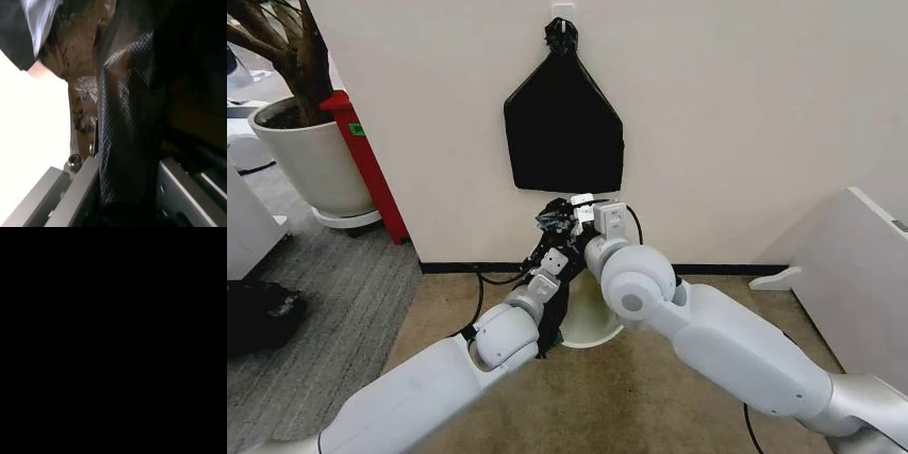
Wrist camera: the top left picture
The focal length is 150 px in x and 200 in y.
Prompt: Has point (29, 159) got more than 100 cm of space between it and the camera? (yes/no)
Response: No

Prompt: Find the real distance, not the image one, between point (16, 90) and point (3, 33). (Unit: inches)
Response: 3.9 in

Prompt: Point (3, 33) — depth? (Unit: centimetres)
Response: 26.1 cm

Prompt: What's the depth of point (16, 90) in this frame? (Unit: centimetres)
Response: 32.8 cm

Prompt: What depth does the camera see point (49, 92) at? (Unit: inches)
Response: 14.2 in

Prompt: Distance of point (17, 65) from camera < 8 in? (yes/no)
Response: No

